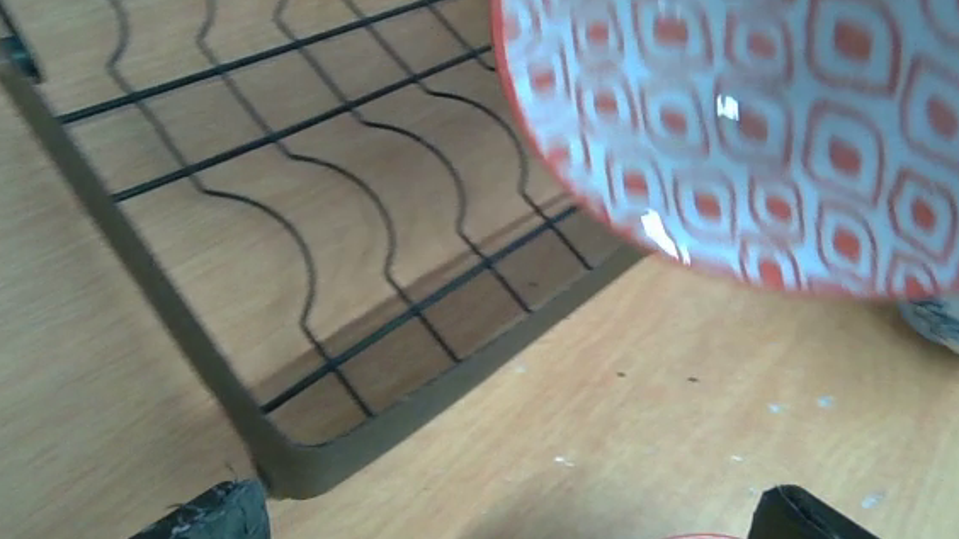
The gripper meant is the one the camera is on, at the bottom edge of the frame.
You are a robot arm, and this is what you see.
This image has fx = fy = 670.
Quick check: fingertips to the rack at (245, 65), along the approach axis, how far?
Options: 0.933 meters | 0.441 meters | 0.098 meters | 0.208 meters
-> 0.208 meters
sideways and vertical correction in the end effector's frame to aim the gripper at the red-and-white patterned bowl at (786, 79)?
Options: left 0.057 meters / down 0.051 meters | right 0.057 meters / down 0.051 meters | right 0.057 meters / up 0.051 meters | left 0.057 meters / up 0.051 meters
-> right 0.057 meters / up 0.051 meters
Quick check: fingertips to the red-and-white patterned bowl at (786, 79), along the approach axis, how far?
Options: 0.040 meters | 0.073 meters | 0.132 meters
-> 0.073 meters
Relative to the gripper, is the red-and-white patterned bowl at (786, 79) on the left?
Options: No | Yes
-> No
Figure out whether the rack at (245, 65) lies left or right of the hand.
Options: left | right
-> left
